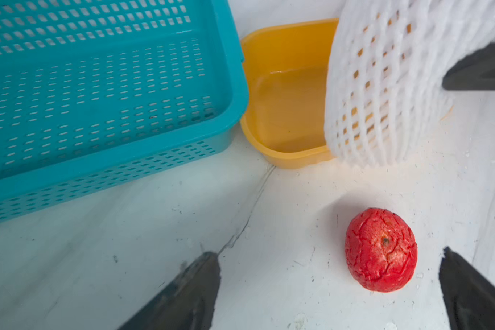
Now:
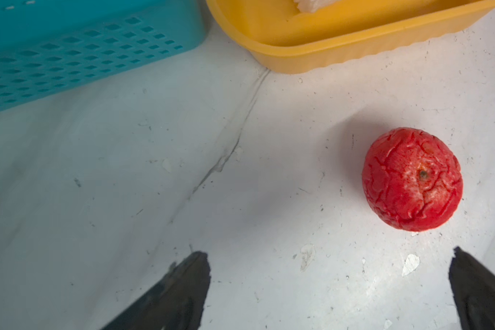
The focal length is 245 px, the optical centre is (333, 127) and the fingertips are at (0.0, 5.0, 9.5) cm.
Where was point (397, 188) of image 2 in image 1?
[367, 251]
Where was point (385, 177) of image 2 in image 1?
[359, 244]
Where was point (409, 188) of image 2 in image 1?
[376, 251]
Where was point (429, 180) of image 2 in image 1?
[390, 245]
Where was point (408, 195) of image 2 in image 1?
[375, 257]
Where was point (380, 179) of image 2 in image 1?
[356, 246]
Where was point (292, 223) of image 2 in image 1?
[288, 293]
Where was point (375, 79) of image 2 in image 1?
[354, 172]
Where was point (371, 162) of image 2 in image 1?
[349, 234]
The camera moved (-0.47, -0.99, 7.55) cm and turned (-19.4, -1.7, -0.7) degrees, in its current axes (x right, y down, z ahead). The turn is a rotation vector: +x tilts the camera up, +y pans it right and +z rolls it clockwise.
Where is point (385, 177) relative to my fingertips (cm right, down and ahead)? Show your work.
Same point in image 1: (359, 244)
Lens distortion: small, but non-square pixels can throw off triangulation
Estimated depth ~ 15.3 cm
Right of the camera ~ 3.3 cm
Down from the camera ~ 2.9 cm
Offset = (right, down, depth) - fingertips = (3.3, 2.9, 15.3) - (0.0, 5.0, 9.5) = (3.3, -2.1, 5.8) cm
Would closing now pinch that exact spot? no
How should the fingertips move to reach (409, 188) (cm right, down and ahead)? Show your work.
Same point in image 1: (376, 251)
Lens distortion: small
With the camera's turn undone = (376, 251) rotated by (19.4, 1.7, 0.7) degrees = (378, 160)
Shift in x = 378 - 409 = -31 px
Pixels from centre = 378 - 333 = 45 px
Depth = (focal length * move right - pixels from centre * move ahead) / shift = (245 * (-0.47) - 45 * 7.55) / (-31) = (-115.15 - 339.75) / (-31) = -454.9 / (-31) = 14.7 cm
Right of the camera ~ 4.6 cm
Down from the camera ~ 3.4 cm
Offset = (right, down, depth) - fingertips = (4.6, 3.4, 14.7) - (0.0, 5.0, 9.5) = (4.6, -1.6, 5.2) cm
Would closing now pinch that exact spot? no
